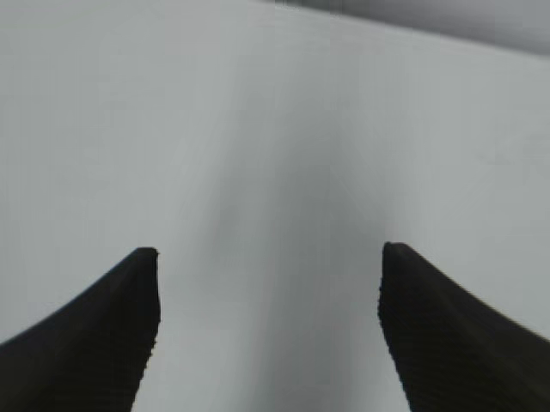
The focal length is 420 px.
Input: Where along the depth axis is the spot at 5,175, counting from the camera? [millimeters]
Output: 256 mm
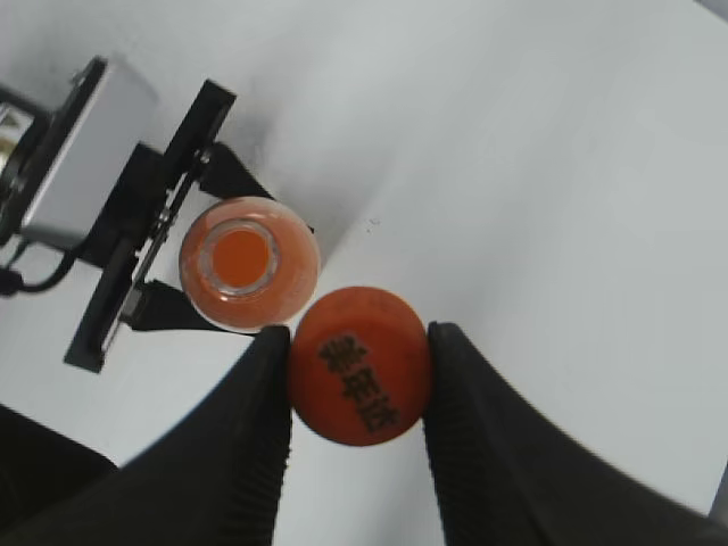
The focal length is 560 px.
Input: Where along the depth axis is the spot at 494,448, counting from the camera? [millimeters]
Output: 74 mm
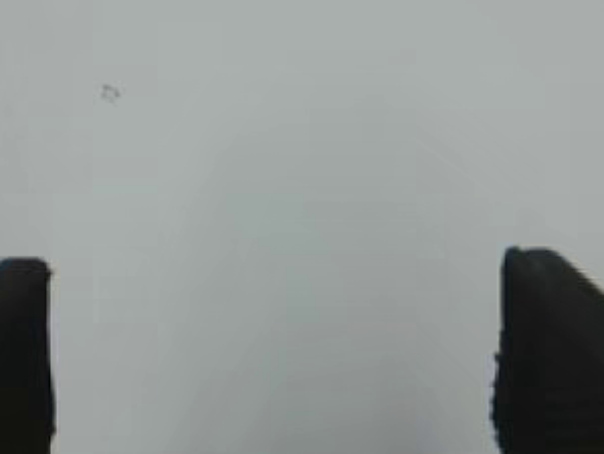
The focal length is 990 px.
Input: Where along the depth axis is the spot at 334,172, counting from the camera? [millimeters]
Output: 410 mm
